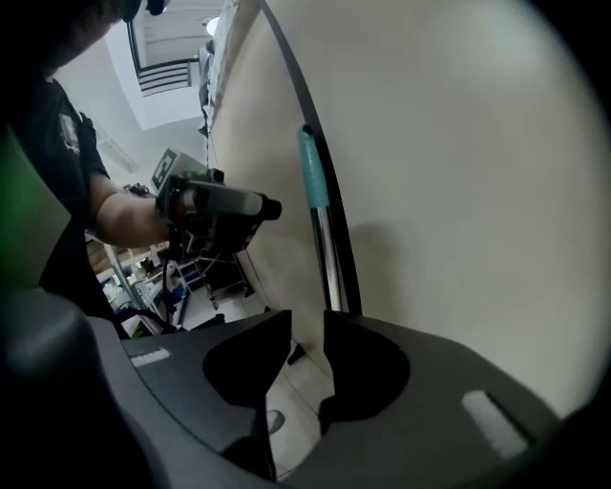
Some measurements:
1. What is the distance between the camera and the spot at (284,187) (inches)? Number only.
9
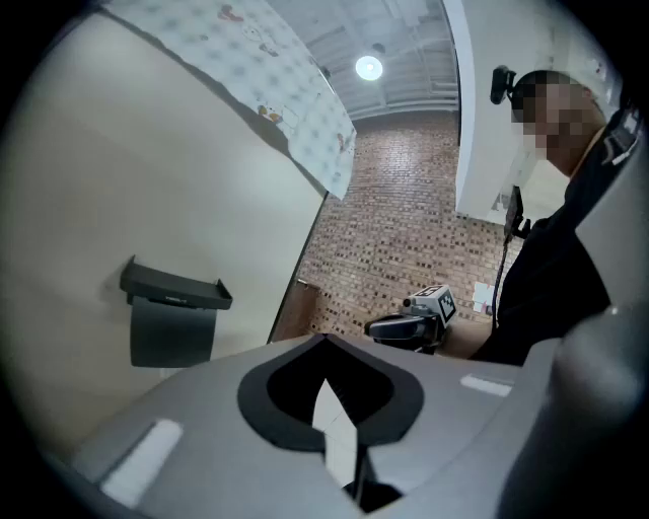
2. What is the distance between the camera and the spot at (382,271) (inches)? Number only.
73
